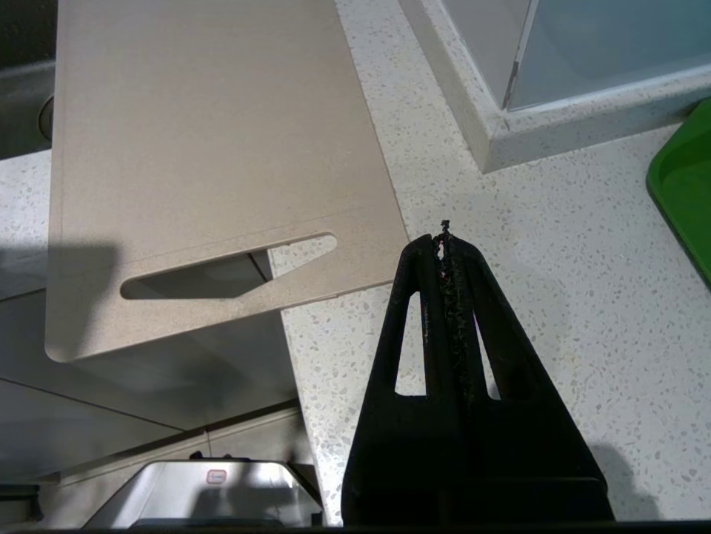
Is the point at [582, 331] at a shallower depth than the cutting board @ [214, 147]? Yes
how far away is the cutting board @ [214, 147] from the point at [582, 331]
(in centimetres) 29.5 cm
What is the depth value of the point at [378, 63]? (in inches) 16.0 in
